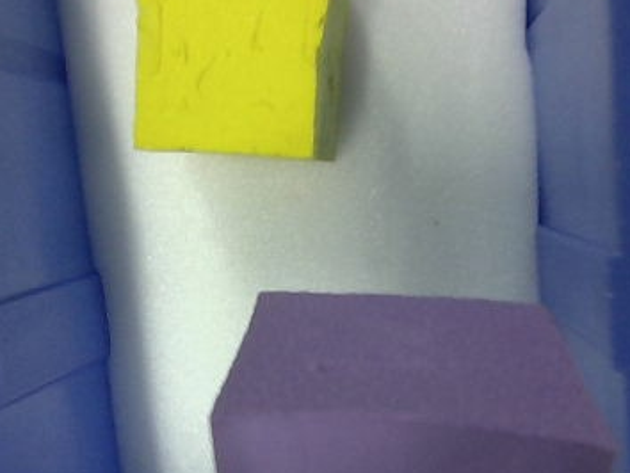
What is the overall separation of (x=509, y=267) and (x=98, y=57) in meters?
0.19

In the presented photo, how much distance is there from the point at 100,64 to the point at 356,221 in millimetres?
126

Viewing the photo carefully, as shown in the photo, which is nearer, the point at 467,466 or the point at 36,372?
the point at 467,466

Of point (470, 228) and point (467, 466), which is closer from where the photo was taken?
point (467, 466)

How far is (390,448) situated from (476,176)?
0.24 m

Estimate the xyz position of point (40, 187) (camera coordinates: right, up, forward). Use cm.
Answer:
(-10.6, 1.9, 32.3)

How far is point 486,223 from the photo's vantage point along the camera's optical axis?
340 mm

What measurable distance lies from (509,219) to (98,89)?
180mm

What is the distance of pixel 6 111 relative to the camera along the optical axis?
1.004ft

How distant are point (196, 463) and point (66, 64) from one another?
0.18 metres

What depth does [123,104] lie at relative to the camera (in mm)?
351

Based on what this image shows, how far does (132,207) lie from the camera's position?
1.159ft

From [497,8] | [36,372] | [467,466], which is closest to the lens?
[467,466]

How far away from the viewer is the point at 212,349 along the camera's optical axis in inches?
13.87

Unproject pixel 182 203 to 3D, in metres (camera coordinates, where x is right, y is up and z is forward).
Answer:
(-0.056, 0.014, 0.351)

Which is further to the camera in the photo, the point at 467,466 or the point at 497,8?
the point at 497,8

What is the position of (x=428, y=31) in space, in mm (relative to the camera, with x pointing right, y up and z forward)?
(46, 84, 342)

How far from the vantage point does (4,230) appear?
297 mm

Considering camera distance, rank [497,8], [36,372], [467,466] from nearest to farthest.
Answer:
[467,466] < [36,372] < [497,8]

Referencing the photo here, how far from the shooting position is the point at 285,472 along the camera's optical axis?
11.5 centimetres

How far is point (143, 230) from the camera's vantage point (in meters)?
0.35

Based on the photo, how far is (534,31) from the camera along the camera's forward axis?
12.80 inches

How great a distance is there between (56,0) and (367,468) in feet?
0.97
